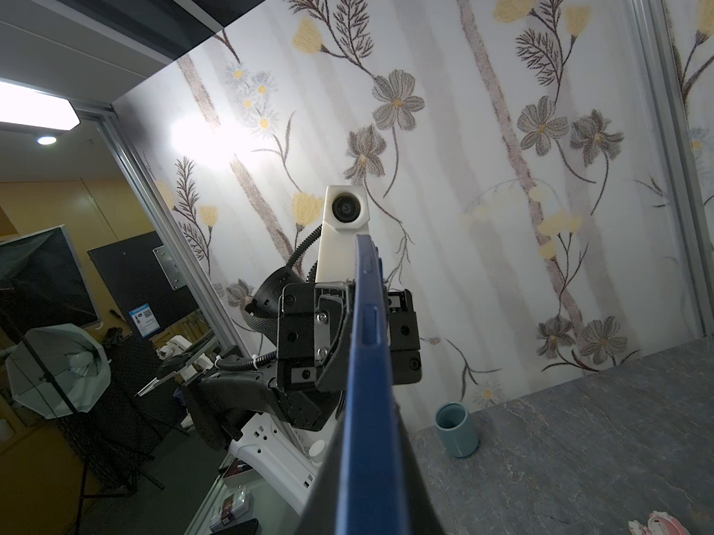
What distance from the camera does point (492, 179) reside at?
619mm

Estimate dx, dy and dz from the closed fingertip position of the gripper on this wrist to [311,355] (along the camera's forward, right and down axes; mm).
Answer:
(117, -34, 10)

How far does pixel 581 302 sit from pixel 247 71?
86.5cm

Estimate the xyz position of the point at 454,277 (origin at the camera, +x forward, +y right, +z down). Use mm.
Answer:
(690, 227, 20)

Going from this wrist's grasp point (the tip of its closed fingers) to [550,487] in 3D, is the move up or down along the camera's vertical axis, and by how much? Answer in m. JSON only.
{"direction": "down", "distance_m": 0.301}

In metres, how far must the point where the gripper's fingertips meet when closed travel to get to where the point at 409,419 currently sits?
0.780

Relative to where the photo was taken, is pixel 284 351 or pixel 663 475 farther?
pixel 663 475

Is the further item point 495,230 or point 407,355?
point 495,230

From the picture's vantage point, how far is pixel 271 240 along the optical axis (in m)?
0.721

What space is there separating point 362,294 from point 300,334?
0.122 m

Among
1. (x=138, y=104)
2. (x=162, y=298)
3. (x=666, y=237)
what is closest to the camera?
(x=666, y=237)

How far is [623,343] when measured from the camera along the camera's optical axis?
0.676 m

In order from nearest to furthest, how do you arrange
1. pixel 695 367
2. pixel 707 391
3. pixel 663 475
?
pixel 663 475 < pixel 707 391 < pixel 695 367

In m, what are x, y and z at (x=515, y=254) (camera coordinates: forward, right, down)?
(0.658, 0.354, -0.028)

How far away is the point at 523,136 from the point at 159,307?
935 mm

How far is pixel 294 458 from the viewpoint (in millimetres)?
493

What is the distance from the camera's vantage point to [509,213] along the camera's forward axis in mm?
635

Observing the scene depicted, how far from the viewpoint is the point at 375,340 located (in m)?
0.084

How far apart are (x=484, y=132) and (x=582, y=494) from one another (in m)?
0.617

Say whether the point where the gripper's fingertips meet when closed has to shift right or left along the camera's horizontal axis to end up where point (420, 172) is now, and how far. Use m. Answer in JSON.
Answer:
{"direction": "right", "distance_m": 0.133}

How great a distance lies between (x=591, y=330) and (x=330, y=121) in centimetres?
73.1

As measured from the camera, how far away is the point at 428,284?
0.700 metres

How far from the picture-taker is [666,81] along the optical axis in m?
0.509

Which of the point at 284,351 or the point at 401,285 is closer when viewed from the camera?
the point at 284,351

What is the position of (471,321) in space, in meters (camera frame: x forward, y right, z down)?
(0.713, 0.275, 0.119)

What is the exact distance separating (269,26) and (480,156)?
0.489 metres

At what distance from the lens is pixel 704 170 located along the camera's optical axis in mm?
524
